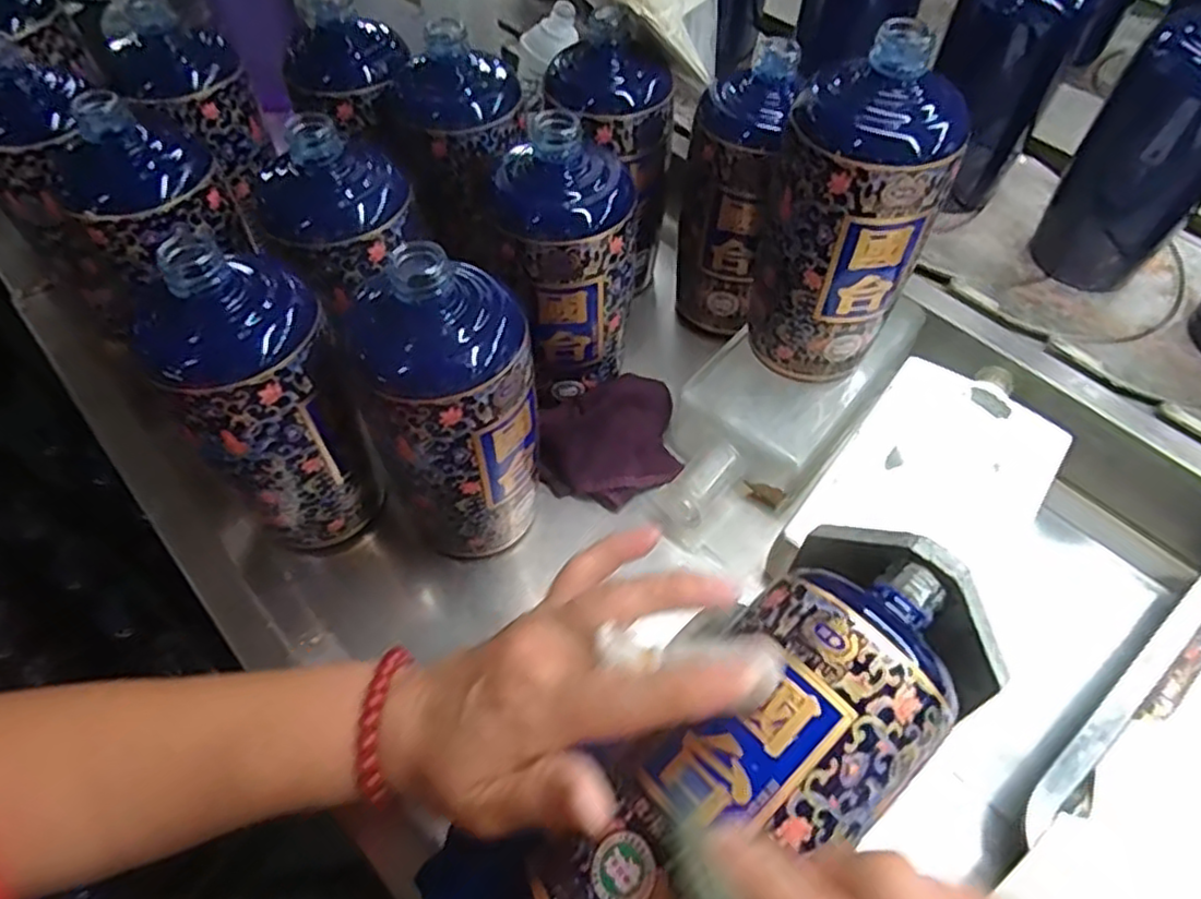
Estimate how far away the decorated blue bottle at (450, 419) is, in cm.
36.5
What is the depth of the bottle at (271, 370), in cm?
37.0
